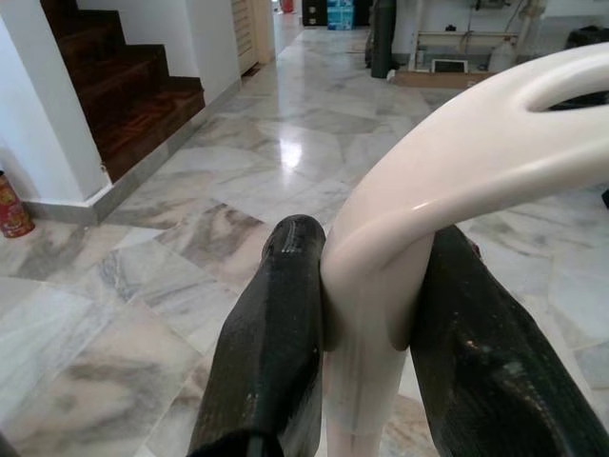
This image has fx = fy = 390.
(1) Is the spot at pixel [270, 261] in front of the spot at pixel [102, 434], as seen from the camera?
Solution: yes
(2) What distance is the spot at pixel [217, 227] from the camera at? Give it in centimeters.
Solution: 137.3 centimeters
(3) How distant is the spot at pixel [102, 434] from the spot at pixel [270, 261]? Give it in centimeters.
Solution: 97.8 centimeters
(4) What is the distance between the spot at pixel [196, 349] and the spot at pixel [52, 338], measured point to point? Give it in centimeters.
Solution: 39.5 centimeters
